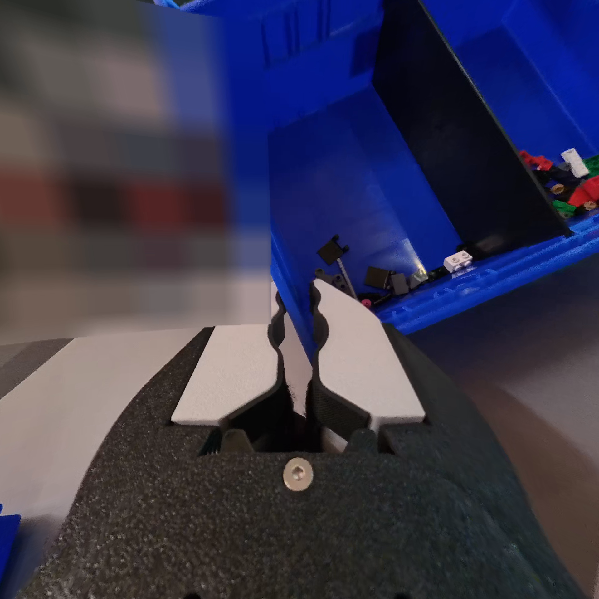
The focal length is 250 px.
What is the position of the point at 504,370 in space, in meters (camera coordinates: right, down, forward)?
(0.127, 0.044, 0.156)

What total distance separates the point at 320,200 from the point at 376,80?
0.111 metres

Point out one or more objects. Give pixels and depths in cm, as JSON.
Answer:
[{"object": "black divider", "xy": [454, 146], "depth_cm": 16.9}, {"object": "blue bin", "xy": [324, 178], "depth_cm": 22.4}, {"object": "white brick", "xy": [457, 259], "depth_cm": 18.4}, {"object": "grey tabletop", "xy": [518, 405], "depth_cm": 14.5}]

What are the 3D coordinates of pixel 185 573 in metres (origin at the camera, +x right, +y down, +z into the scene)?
(-0.018, 0.042, 0.039)

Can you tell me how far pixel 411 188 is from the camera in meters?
0.213

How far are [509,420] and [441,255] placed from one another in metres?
0.118

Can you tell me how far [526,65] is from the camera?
21.5 cm

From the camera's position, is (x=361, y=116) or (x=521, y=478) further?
(x=361, y=116)

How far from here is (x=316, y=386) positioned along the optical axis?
73mm

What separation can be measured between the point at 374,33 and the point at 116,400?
359mm

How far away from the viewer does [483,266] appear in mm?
136

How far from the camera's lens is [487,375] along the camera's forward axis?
0.517 ft

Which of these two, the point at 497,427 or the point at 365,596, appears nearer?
the point at 365,596

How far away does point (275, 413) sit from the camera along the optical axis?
0.073 m

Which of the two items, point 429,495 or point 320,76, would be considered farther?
point 320,76

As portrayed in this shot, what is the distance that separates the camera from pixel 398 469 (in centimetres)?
5.0

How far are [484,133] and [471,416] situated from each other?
0.161 m

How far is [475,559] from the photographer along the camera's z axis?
0.129 ft
